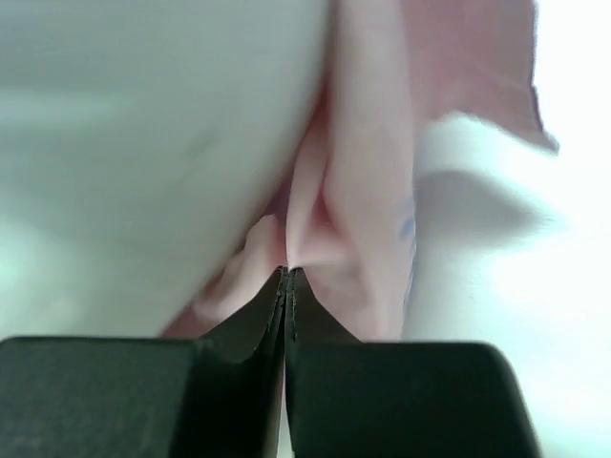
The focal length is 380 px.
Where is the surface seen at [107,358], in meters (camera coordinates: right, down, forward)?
(-0.018, 0.011, 0.033)

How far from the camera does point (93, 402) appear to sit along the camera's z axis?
0.031 meters

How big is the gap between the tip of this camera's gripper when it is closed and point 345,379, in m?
0.118

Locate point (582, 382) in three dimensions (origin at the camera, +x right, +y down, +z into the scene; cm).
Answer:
(18.0, 9.6, 24.1)

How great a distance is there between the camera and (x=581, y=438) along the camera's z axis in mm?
234

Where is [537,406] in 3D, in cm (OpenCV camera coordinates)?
(15.5, 11.6, 24.8)

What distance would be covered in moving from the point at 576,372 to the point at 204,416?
288mm

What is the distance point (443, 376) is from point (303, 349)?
12 mm

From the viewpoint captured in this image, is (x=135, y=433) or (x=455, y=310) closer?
(x=135, y=433)

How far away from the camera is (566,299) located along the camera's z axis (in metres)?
0.256

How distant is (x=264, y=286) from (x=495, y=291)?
22.2 cm

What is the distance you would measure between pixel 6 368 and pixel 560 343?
0.992 ft

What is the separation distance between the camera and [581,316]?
24.9 cm

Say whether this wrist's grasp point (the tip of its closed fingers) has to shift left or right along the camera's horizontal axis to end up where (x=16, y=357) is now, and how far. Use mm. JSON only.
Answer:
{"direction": "left", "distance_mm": 19}

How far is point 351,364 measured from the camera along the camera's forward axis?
33 mm

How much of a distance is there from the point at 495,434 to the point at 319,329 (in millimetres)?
58

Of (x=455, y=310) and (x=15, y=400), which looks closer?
(x=15, y=400)

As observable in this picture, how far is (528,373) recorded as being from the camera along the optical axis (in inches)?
10.04

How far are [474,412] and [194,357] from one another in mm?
25

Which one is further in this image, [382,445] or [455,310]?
[455,310]

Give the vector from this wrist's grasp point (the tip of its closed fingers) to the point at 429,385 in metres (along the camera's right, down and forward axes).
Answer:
(0.017, -0.004, -0.118)

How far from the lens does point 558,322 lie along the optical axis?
0.255m

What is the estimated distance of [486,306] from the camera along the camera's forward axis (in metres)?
0.277

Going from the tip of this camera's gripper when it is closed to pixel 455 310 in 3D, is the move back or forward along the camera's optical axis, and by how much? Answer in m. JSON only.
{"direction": "forward", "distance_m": 0.135}

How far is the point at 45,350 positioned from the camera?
3.3 centimetres
